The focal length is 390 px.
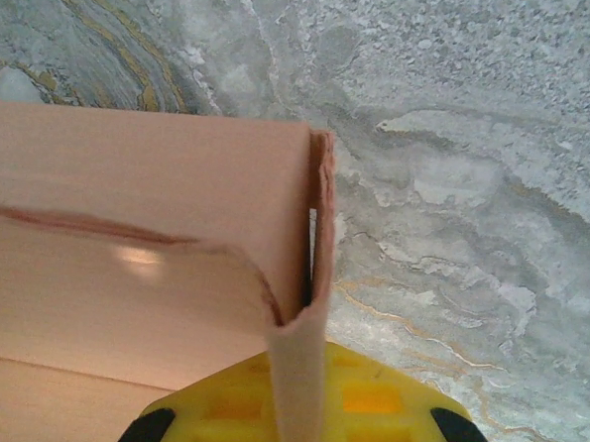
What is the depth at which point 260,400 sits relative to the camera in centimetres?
7.1

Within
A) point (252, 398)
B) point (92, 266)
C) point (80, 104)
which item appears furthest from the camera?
point (80, 104)

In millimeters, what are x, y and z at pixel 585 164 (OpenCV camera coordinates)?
(82, -16, 107)

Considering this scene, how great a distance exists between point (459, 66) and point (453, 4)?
0.016 m

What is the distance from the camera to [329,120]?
0.110 m

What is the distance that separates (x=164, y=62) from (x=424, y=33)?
0.073 meters

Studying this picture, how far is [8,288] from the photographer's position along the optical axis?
0.336 ft

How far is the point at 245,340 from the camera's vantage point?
10.4 cm

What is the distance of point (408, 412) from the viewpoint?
6.2cm

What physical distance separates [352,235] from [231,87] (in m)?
0.056

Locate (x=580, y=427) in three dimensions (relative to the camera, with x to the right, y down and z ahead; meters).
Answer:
(0.097, 0.070, 0.130)

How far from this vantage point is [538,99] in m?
0.104

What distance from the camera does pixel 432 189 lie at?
0.113 m

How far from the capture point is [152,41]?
109mm

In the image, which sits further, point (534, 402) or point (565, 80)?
point (534, 402)

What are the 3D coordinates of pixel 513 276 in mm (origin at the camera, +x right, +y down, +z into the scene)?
(67, 17, 118)

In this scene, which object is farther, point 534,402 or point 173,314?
point 534,402

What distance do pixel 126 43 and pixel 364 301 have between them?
0.105 m

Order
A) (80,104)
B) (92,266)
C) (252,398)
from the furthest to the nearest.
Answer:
1. (80,104)
2. (92,266)
3. (252,398)

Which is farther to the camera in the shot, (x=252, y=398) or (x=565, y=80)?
(x=565, y=80)

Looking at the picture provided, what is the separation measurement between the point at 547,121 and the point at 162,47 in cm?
11.0

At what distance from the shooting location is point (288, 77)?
0.108 metres

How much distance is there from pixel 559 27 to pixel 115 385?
0.165m
